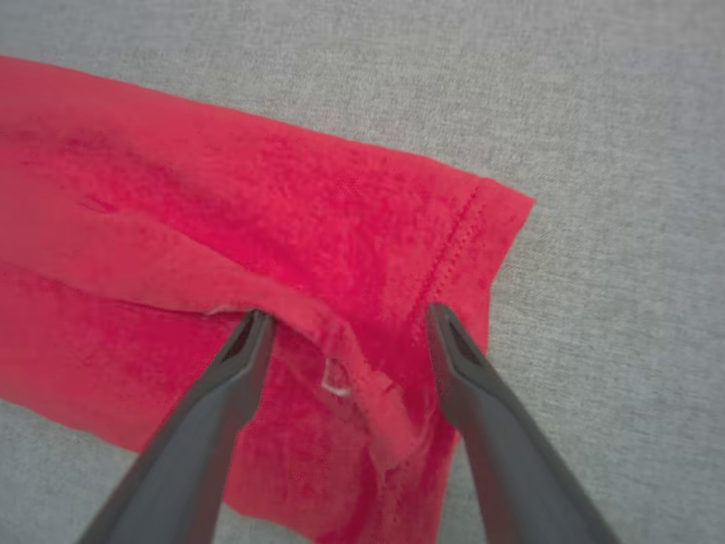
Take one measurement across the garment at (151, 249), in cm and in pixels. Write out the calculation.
Physical size ~ 13.5 cm
Edges: (98, 434), (194, 102)
Apparent size = sqrt((194 - 98)**2 + (434 - 102)**2) = 346 px
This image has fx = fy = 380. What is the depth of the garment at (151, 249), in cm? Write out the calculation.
Distance = focal length * physical size / apparent size = 380 * 13.5 / 346 = 14.8 cm
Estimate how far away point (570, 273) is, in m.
0.125
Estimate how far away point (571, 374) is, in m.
0.119
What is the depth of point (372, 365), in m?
0.122
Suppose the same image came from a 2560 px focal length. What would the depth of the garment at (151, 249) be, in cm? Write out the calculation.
Distance = focal length * physical size / apparent size = 2560 * 13.5 / 346 = 99.9 cm
